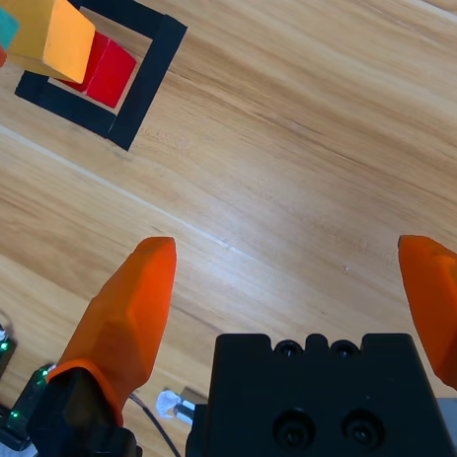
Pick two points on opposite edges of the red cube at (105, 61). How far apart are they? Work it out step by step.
True span ≈ 4.0 cm
Opposite edges: (87, 95), (116, 43)
Span in the image = √((116 − 87)² + (95 − 43)²) = 60 px
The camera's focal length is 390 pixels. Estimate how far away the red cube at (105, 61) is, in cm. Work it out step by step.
Depth = focal length × true span / span in the image = 390 × 4.0 / 60 = 26.0 cm
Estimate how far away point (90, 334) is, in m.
0.09
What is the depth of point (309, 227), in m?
0.29
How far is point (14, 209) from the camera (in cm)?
30.2
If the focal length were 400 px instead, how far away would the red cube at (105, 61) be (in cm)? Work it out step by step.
Depth = focal length × true span / span in the image = 400 × 4.0 / 60 = 26.7 cm
